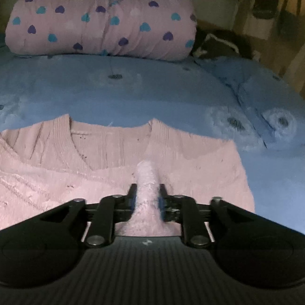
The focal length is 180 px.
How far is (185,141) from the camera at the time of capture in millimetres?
304

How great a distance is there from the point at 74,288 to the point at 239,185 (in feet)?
0.85

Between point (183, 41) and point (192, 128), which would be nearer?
point (192, 128)

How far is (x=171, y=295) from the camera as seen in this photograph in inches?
1.43

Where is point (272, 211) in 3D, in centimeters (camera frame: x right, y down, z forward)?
(20.1, 10.0, 23.2)

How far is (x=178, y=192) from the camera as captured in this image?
0.23 m

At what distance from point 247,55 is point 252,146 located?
936mm

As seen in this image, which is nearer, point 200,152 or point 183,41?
point 200,152

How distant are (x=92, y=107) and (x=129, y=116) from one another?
3.27 inches

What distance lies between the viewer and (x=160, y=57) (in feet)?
2.27

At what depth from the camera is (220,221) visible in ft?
0.25

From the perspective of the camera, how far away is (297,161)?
1.146ft

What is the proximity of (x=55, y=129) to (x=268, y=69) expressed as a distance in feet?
3.16

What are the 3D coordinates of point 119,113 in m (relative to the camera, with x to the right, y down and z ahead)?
(-0.066, -0.078, 0.344)

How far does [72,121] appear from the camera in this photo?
0.29 meters

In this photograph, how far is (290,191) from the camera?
272 millimetres

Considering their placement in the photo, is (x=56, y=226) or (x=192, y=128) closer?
(x=56, y=226)

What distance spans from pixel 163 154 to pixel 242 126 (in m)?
0.26

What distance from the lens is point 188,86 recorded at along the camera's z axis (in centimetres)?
54.4

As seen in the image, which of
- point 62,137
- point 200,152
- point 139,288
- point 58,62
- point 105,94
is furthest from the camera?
point 58,62

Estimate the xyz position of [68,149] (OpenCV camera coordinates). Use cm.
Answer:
(-12.8, -0.4, 24.5)

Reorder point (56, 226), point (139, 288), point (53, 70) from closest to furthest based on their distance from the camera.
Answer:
1. point (139, 288)
2. point (56, 226)
3. point (53, 70)

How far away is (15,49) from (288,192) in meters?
1.07
